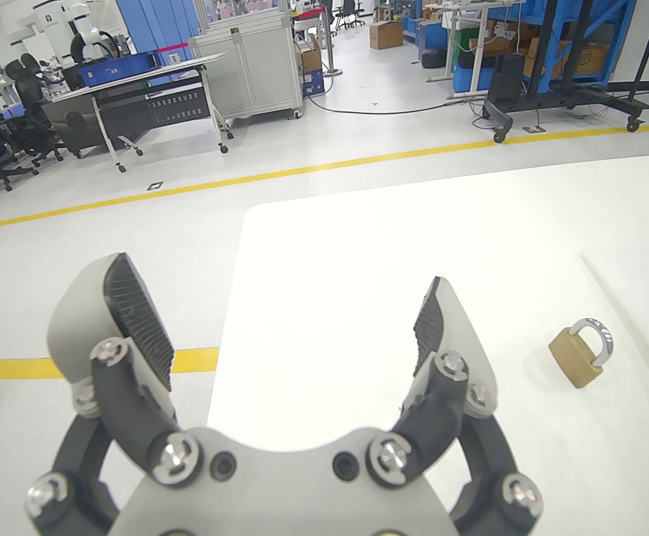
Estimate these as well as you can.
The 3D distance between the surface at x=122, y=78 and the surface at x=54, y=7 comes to 160 cm.
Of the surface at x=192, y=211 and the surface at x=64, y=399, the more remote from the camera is the surface at x=192, y=211.
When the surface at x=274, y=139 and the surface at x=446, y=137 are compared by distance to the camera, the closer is the surface at x=446, y=137.
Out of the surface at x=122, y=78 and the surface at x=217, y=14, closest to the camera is the surface at x=122, y=78.
